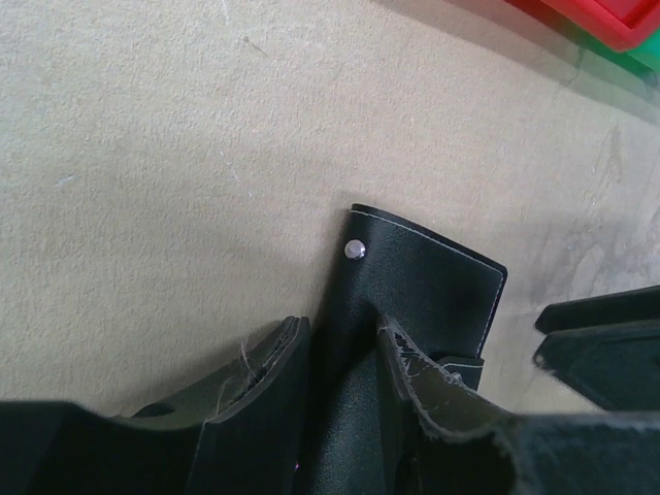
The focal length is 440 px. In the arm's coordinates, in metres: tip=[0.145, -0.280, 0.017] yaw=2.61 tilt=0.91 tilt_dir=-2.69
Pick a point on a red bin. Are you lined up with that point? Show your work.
Red bin: pixel (621, 21)
Going straight down, the gripper lands at: (335, 325)
Gap right in the picture ≈ 0.129 m
Gap up in the picture ≈ 0.120 m
Picture right, in the arm's axes = (cos(yaw), sin(yaw)) = (cos(2.61), sin(2.61)) = (-0.862, 0.507)
Picture up, in the arm's axes = (-sin(yaw), cos(yaw)) = (-0.507, -0.862)
Move = gap right × picture right + gap up × picture up = 0.129 × (-0.862, 0.507) + 0.120 × (-0.507, -0.862) = (-0.172, -0.038) m
Goal = tip + move = (0.145, -0.280) + (-0.172, -0.038) = (-0.027, -0.318) m
Length of the move = √((-0.172)² + (-0.038)²) = 0.176 m
Lined up (within 0.02 m)? 0.176 ≥ 0.02, so no
